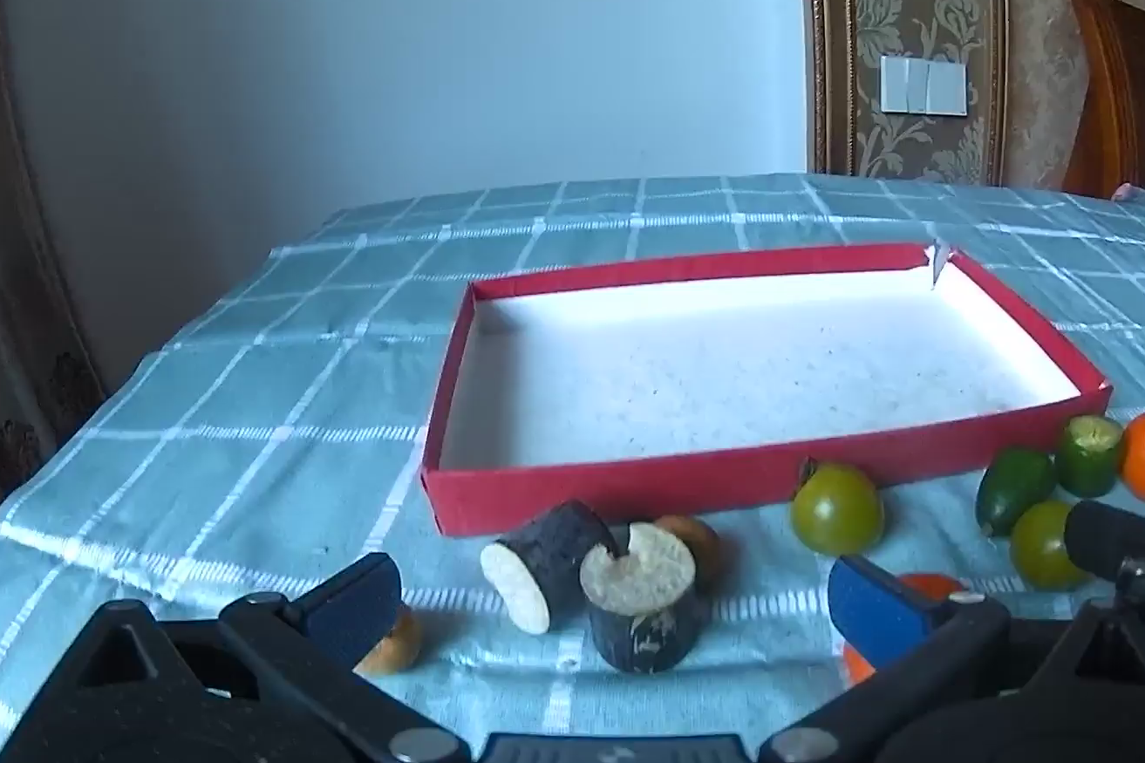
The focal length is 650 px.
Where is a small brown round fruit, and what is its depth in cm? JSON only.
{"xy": [689, 531], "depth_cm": 21.0}
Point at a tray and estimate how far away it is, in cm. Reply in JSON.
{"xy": [665, 385], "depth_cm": 31.9}
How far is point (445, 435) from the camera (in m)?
0.277
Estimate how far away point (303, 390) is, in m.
0.351
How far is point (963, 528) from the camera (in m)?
0.224
